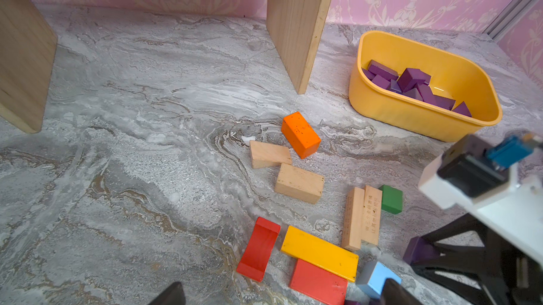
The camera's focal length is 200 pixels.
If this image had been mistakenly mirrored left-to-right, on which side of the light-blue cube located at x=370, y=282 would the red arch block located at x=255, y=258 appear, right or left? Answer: right
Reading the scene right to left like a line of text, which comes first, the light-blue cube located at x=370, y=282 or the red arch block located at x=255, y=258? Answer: the light-blue cube
